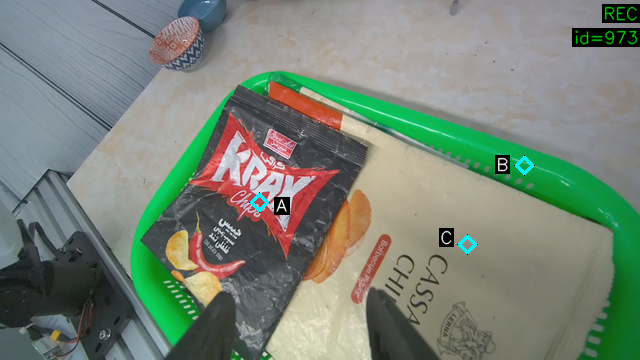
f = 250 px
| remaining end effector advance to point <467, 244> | 6.2cm. |
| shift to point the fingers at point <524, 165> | 16.3cm to the right; 0.1cm up. |
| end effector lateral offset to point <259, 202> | 4.1cm to the left. |
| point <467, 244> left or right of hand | Right. |
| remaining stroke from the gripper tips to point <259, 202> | 12.6cm. |
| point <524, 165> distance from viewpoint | 18.0cm. |
